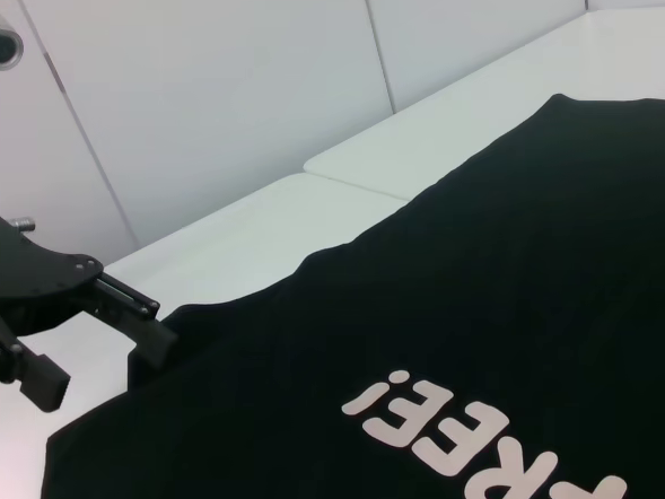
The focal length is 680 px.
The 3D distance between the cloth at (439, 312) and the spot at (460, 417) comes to 11.0 centimeters.
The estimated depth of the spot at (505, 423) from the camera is 38.3 centimeters.
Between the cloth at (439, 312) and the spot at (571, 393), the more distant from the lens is the cloth at (439, 312).
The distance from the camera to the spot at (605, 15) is 103.1 centimeters.
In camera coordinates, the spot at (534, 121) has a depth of 75.5 centimeters.
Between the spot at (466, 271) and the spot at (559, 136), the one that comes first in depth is the spot at (466, 271).
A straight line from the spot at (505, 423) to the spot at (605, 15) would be 84.7 centimeters long.
